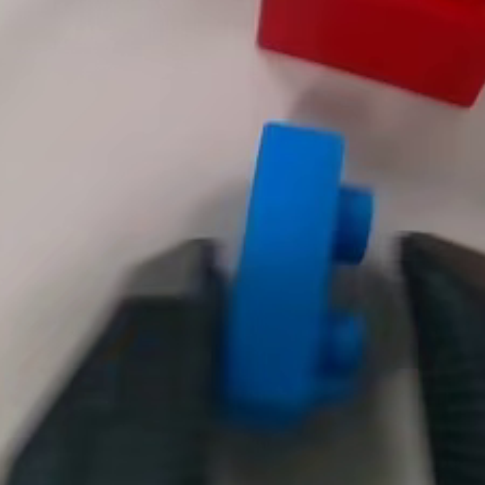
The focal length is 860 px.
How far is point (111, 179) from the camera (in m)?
0.112
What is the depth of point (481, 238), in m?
0.111
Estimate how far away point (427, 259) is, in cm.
9.1
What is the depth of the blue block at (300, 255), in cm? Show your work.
Real size ≈ 3.4 cm
Edge pixels: (286, 425), (311, 128)
Size in the image = sqrt((311 - 286)^2 + (425 - 128)^2) = 298 px
Depth = focal length * real size / size in the image = 860 * 3.4 / 298 = 9.8 cm
